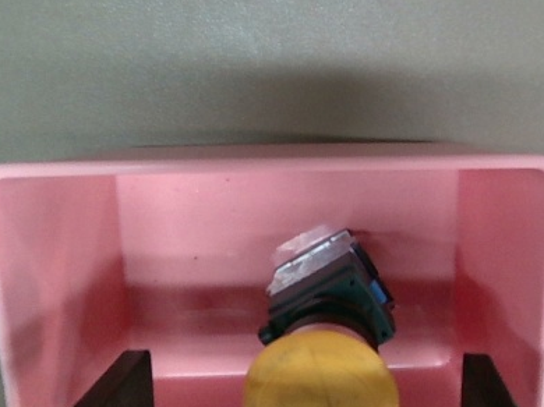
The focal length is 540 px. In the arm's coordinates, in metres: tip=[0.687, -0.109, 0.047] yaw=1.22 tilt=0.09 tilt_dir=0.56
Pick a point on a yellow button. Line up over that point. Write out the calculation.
Yellow button: at (320, 404)
Going straight down, the gripper lands at: (312, 368)
Offset right in the image ≈ 0.002 m
Offset up in the image ≈ 0.010 m (measured in the arm's xy plane; from this camera angle, the point appears below the landing spot)
Image right, in the arm's axes = (cos(yaw), sin(yaw)) = (cos(1.22), sin(1.22)) = (0.344, 0.939)
Image up, in the arm's axes = (-sin(yaw), cos(yaw)) = (-0.939, 0.344)
Move = offset right × image right + offset up × image up = 0.002 × (0.344, 0.939) + 0.010 × (-0.939, 0.344) = (-0.009, 0.005) m
Target = tip + move = (0.687, -0.109) + (-0.009, 0.005) = (0.678, -0.104) m
Distance to move = √((-0.009)² + 0.005²) = 0.010 m
Already lined up (within 0.02 m)? 0.010 < 0.02, so yes
